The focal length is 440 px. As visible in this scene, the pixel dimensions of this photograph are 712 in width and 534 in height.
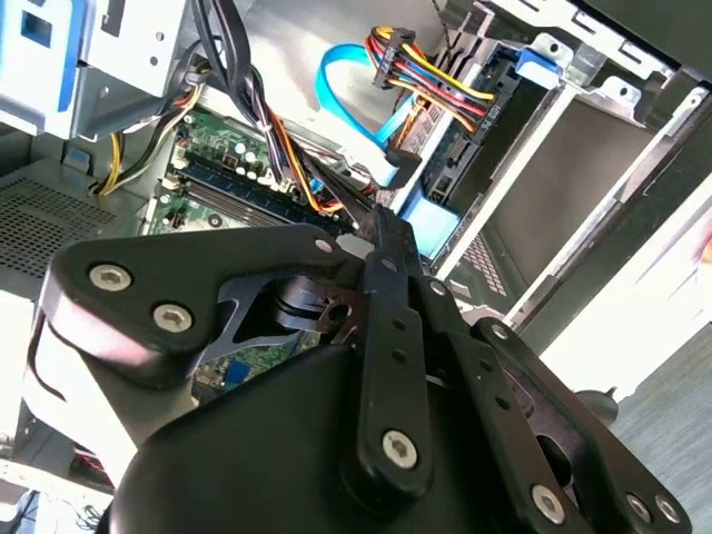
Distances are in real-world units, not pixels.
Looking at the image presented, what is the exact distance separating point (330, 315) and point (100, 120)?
6.93 inches

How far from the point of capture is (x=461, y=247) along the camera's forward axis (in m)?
0.223

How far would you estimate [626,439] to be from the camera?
1.753 meters

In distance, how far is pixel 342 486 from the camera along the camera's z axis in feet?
0.203

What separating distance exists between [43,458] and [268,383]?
0.350 meters

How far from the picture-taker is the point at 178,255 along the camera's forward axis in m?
0.085

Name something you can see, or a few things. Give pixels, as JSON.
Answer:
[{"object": "flat blue cable", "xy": [324, 96]}]

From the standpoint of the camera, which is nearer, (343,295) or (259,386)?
(259,386)

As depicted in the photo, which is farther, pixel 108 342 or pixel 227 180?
pixel 227 180

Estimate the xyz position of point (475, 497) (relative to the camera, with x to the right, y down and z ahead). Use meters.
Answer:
(0.019, 0.037, 0.070)

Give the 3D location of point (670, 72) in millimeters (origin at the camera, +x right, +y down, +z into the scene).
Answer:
(122, -74, 168)

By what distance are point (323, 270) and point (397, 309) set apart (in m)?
0.025

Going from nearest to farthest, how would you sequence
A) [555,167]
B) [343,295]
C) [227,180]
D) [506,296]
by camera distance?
[343,295] < [506,296] < [555,167] < [227,180]

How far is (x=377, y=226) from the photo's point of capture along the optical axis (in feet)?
0.487

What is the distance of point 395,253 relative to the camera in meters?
0.136

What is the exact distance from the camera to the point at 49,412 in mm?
81

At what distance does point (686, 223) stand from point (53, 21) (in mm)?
459

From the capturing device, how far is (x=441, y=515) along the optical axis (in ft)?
0.211
